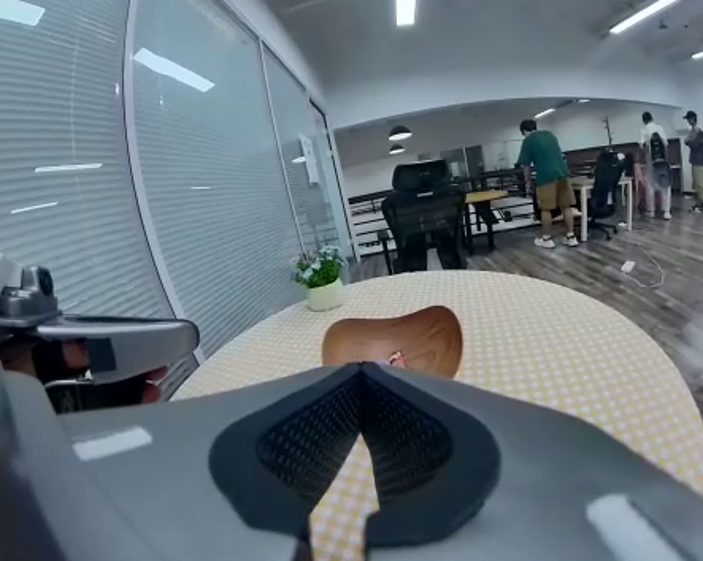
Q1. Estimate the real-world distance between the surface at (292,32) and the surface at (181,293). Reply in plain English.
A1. Around 2.97 m.

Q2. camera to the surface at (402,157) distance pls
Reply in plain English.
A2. Looks like 4.33 m.

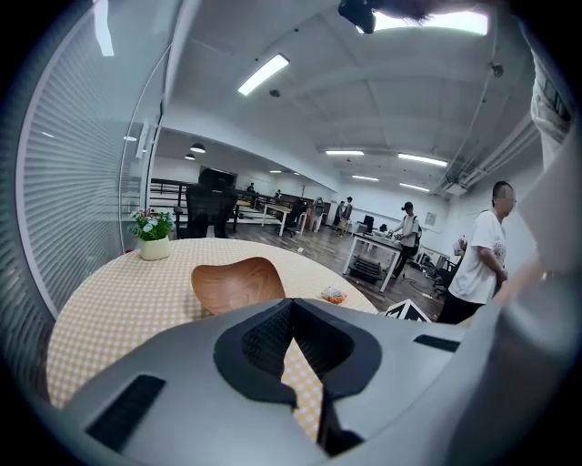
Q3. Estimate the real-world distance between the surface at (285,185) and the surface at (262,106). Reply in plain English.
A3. Around 3.01 m.

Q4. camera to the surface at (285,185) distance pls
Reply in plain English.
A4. Looks like 5.52 m.

